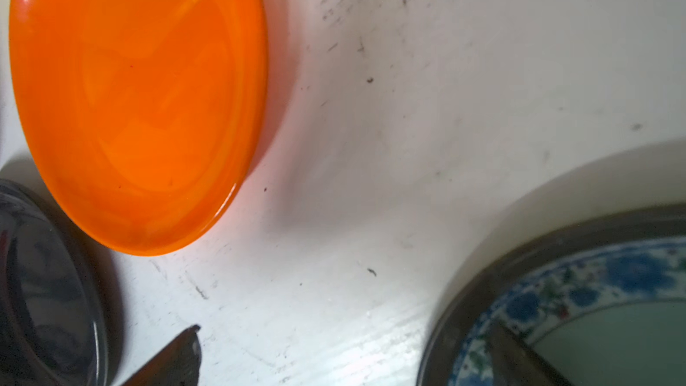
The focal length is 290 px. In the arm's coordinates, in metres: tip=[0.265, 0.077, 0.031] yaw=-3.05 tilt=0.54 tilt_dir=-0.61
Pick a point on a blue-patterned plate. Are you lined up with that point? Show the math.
Blue-patterned plate: at (632, 296)
Going straight down, the gripper lands at: (365, 306)
Gap right in the picture: about 0.077 m
Gap up in the picture: about 0.021 m
Picture right, in the arm's axes = (cos(yaw), sin(yaw)) = (cos(-3.05), sin(-3.05)) = (-0.996, -0.091)
Picture up, in the arm's axes = (-sin(yaw), cos(yaw)) = (0.091, -0.996)
Move = gap right * picture right + gap up * picture up = 0.077 * (-0.996, -0.091) + 0.021 * (0.091, -0.996) = (-0.075, -0.028) m
Goal = tip + move = (0.265, 0.077) + (-0.075, -0.028) = (0.190, 0.049) m
Distance to move = sqrt((-0.075)^2 + (-0.028)^2) = 0.080 m
Lined up (within 0.02 m)? 0.080 >= 0.02, so no
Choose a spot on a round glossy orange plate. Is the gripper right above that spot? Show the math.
Round glossy orange plate: at (137, 29)
Going straight down, the gripper lands at: (365, 306)
Gap right in the picture: about -0.109 m
Gap up in the picture: about 0.106 m
Picture right, in the arm's axes = (cos(yaw), sin(yaw)) = (cos(-3.05), sin(-3.05)) = (-0.996, -0.091)
Picture up, in the arm's axes = (-sin(yaw), cos(yaw)) = (0.091, -0.996)
Move = gap right * picture right + gap up * picture up = -0.109 * (-0.996, -0.091) + 0.106 * (0.091, -0.996) = (0.118, -0.096) m
Goal = tip + move = (0.265, 0.077) + (0.118, -0.096) = (0.383, -0.019) m
Distance to move = sqrt(0.118^2 + (-0.096)^2) = 0.152 m
Lined up (within 0.02 m)? 0.152 >= 0.02, so no
